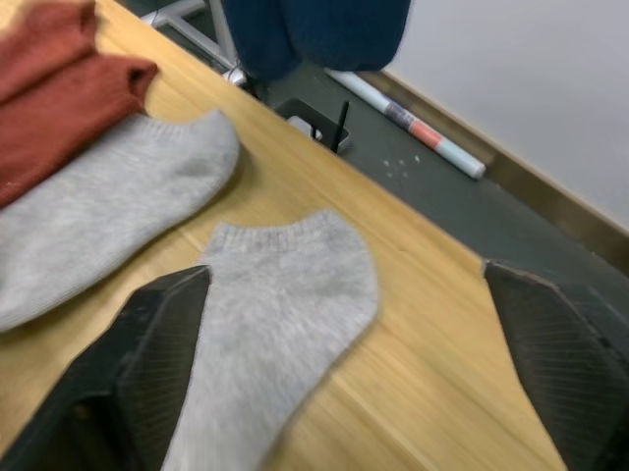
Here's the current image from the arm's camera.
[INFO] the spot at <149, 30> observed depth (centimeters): 32
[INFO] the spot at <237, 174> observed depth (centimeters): 24
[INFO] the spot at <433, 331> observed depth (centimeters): 19
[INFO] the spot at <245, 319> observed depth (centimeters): 19
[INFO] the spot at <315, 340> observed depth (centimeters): 18
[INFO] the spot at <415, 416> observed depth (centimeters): 17
